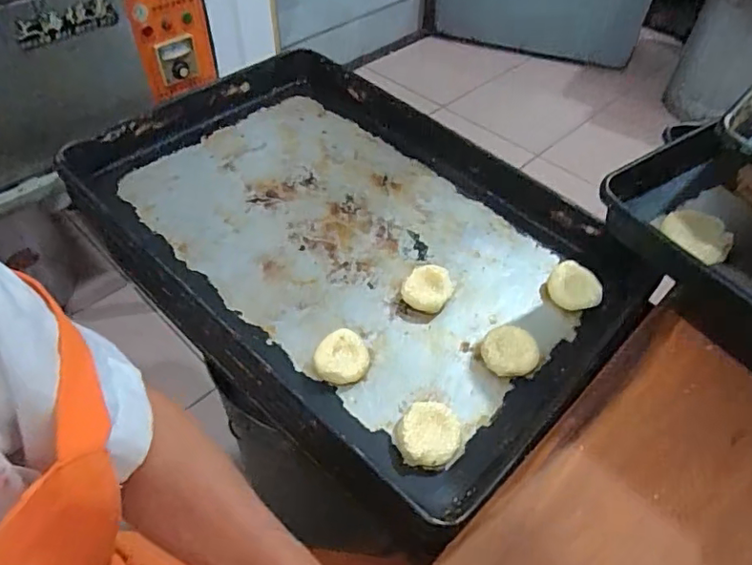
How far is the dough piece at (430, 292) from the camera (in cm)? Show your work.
Endpoints: (400, 289), (454, 289)
Physical span ~ 5.8 cm
Span in pixels = 454 - 400 = 54 px
Focal length ~ 560 px
Depth = focal length * physical span / span in pixels = 560 * 5.8 / 54 = 60.1 cm
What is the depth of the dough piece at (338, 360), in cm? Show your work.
Endpoints: (312, 358), (370, 358)
Physical span ~ 5.6 cm
Span in pixels = 370 - 312 = 58 px
Depth = focal length * physical span / span in pixels = 560 * 5.6 / 58 = 54.1 cm
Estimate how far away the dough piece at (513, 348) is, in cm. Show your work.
Endpoints: (479, 351), (539, 351)
Physical span ~ 6.0 cm
Span in pixels = 539 - 479 = 60 px
Depth = focal length * physical span / span in pixels = 560 * 6.0 / 60 = 56.0 cm
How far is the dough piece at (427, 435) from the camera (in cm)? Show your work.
Endpoints: (393, 435), (462, 435)
Physical span ~ 6.2 cm
Span in pixels = 462 - 393 = 69 px
Depth = focal length * physical span / span in pixels = 560 * 6.2 / 69 = 50.3 cm
